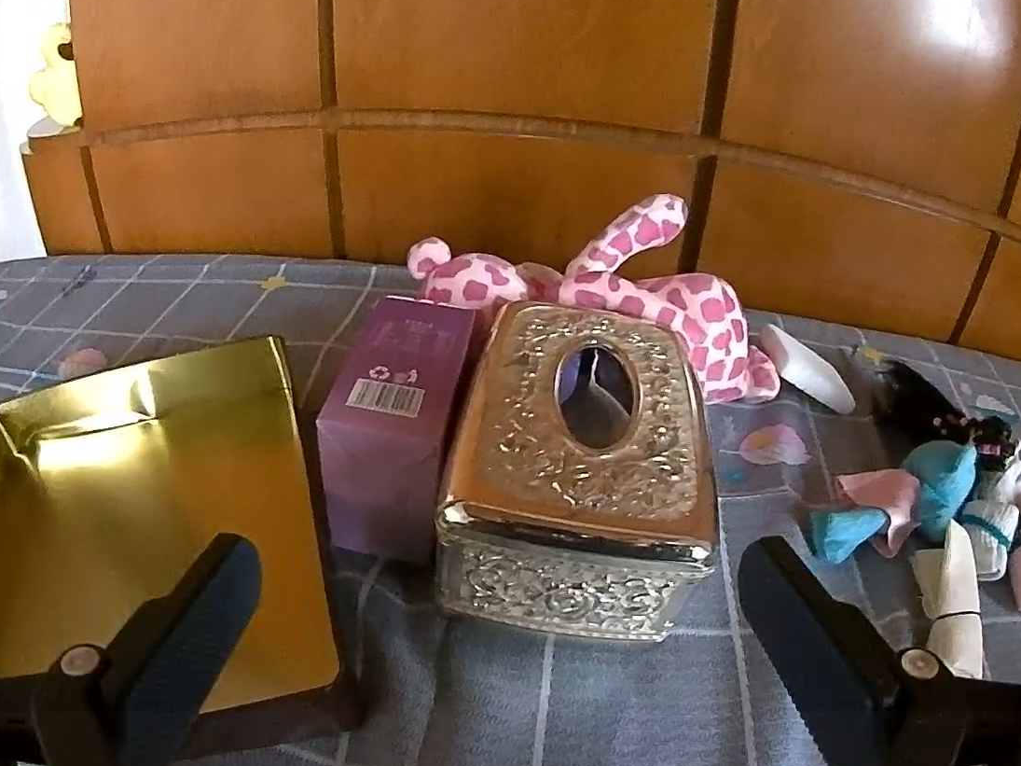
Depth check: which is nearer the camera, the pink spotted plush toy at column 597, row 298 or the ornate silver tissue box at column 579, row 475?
ornate silver tissue box
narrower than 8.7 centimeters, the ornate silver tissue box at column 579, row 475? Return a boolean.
false
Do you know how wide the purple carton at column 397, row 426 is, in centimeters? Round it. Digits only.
6
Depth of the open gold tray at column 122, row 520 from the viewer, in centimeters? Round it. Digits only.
32
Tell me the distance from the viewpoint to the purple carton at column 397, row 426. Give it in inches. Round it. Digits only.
10
